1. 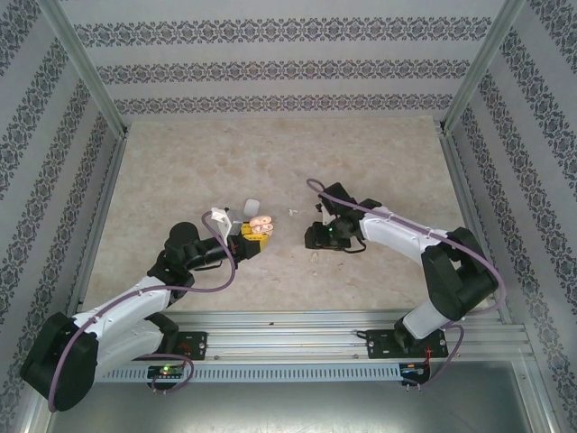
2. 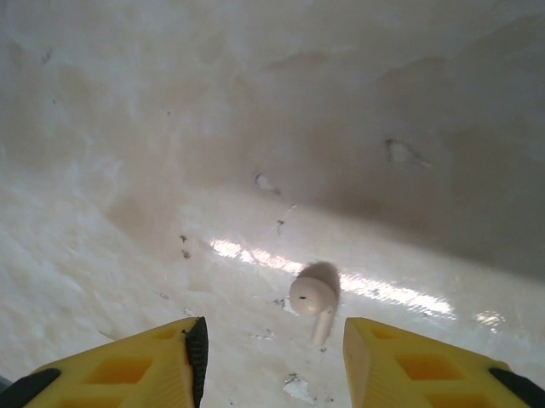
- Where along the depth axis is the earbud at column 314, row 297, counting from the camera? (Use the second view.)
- 12.8 cm.
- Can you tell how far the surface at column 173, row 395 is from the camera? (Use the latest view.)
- 6.7 cm.
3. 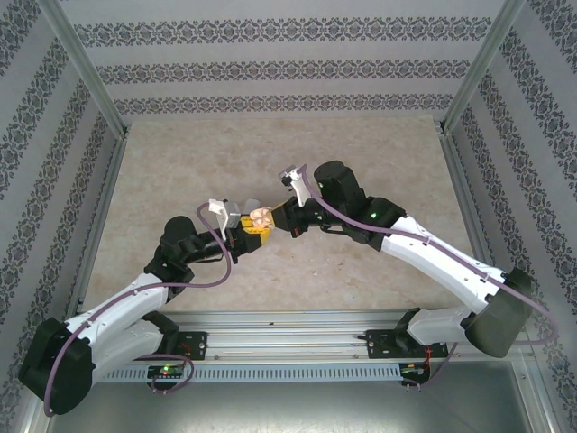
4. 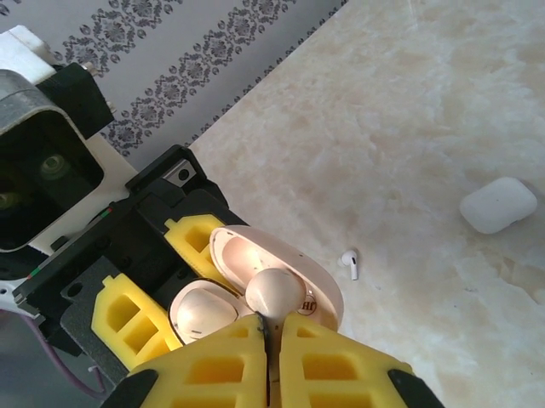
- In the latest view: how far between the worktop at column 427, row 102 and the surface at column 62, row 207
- 44.0 cm.
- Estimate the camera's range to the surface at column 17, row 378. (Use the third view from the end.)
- 25.3 cm.
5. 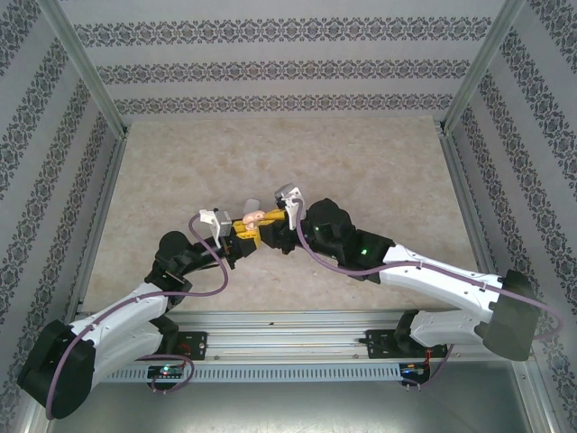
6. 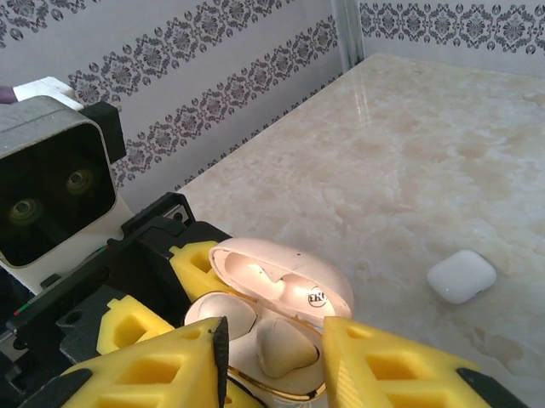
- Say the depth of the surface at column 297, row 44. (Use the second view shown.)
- 11.6 cm.
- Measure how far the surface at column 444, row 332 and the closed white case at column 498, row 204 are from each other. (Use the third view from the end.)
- 13.2 cm.
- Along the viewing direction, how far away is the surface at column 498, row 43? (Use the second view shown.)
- 9.5 cm.
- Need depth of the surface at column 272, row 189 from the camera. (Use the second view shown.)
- 13.4 cm.
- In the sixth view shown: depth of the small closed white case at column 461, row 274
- 33.3 cm.
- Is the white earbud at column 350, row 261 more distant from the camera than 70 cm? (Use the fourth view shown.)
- No.
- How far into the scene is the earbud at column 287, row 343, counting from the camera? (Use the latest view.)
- 9.7 cm.
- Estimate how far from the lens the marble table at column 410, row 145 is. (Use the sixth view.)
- 51.4 cm.
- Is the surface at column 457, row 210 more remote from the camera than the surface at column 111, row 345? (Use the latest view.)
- Yes.
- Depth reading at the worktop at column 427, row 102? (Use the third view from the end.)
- 43.2 cm.
